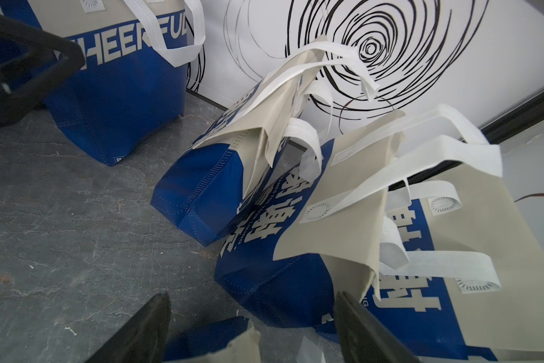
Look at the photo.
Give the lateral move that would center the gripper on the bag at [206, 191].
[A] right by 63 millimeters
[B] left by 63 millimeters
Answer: [B]
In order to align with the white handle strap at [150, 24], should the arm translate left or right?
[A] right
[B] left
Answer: [B]
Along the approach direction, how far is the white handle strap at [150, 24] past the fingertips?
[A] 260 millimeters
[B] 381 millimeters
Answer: [A]
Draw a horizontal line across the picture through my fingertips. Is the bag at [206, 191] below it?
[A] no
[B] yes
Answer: [A]
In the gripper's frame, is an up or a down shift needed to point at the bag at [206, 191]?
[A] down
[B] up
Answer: [A]
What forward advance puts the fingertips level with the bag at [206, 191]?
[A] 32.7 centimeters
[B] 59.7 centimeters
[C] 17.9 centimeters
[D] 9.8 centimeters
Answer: [C]
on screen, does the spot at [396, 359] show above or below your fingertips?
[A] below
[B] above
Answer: [A]
